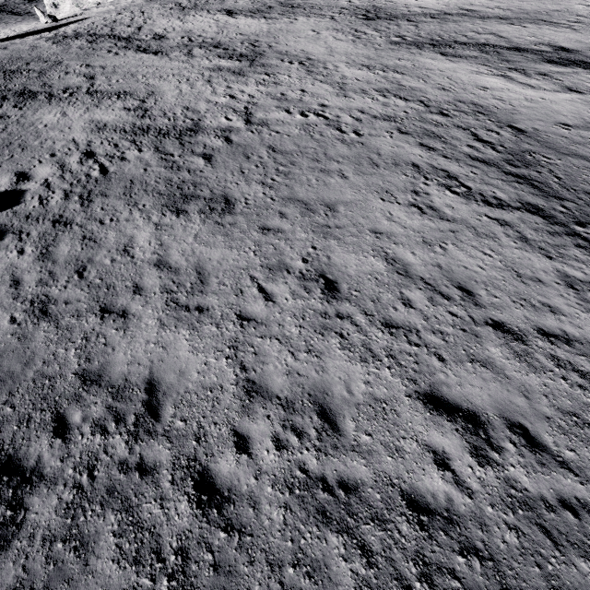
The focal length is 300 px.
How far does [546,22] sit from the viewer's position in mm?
33094

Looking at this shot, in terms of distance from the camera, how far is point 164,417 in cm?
672

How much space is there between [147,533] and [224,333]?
4362 millimetres

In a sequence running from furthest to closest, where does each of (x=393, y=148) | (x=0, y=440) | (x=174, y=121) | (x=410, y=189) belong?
(x=174, y=121) → (x=393, y=148) → (x=410, y=189) → (x=0, y=440)

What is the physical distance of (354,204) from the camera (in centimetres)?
1197

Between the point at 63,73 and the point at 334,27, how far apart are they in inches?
1119

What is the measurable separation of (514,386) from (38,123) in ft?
86.7

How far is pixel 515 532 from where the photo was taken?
523 centimetres

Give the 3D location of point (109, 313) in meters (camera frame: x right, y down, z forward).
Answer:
(-5.46, 0.56, 8.67)

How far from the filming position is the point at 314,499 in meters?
5.64

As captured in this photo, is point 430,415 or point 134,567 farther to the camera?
point 430,415

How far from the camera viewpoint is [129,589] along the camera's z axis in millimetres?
4836

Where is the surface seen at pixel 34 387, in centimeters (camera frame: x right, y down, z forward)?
(-639, 227, 724)

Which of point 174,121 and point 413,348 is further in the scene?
point 174,121

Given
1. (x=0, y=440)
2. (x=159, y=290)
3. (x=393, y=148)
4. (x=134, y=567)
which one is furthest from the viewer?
(x=393, y=148)

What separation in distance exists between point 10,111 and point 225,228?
19745mm

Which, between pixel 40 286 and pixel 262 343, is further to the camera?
pixel 40 286

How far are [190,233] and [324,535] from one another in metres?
9.77

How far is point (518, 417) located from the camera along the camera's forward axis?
653 cm

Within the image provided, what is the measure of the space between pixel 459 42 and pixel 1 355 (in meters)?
40.4

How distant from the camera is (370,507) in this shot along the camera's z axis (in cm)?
553

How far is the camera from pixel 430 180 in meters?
13.0

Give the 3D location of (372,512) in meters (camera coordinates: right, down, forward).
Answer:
(1.45, 4.03, 5.48)
